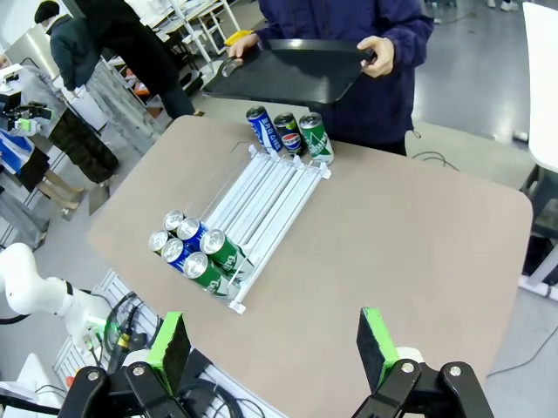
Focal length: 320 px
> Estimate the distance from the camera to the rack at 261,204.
0.75 meters
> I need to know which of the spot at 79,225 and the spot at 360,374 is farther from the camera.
the spot at 79,225
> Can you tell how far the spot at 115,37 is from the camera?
1.82 meters
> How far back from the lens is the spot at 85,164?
2.49 meters
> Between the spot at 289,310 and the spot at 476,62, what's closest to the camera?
the spot at 289,310
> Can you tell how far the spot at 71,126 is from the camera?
2.21 meters
